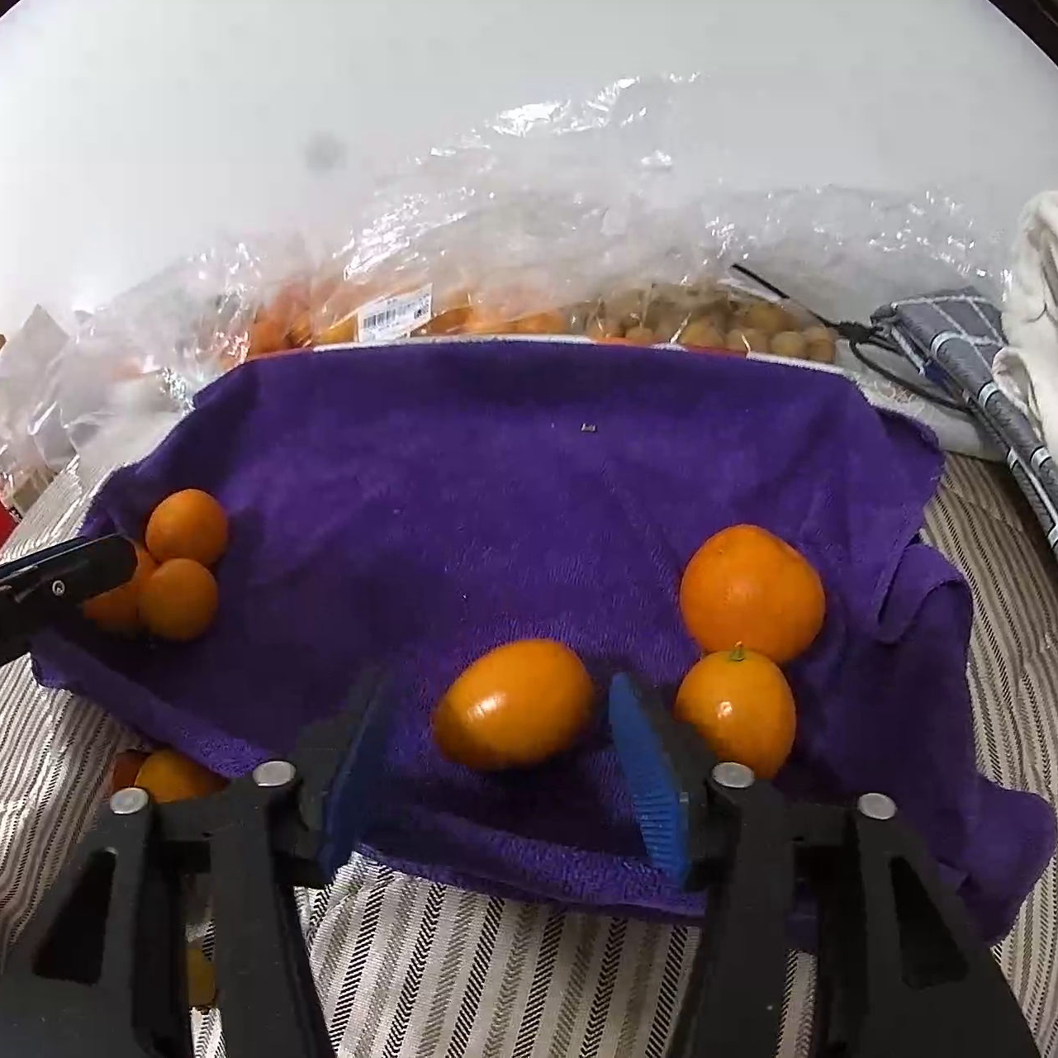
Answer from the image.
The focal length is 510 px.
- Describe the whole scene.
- A gripper with blue-lined fingers reaches toward an oval orange fruit on a purple towel, with more orange fruits to the left and right. The towel lies over a striped fabric surface. Behind it are clear plastic bags with orange and brownish round items inside, in front of a pale wall, and folded cloth sits on the right.
- Need the farther of the purple towel at pixel (x=535, y=497) and the oval orange at pixel (x=514, y=704) from the camera.
- the purple towel
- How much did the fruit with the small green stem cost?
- I can't tell its price from the photo.
- Can you tell whether the oval orange at pixel (x=514, y=704) is broader than 0.1 metres?
- no
- Work out how far the oval orange at pixel (x=514, y=704) is from the purple towel at pixel (x=535, y=497). Measure in m. No need to be exact.
- 0.10 metres
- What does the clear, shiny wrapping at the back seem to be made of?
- It seems to be made of thin, see-through plastic.
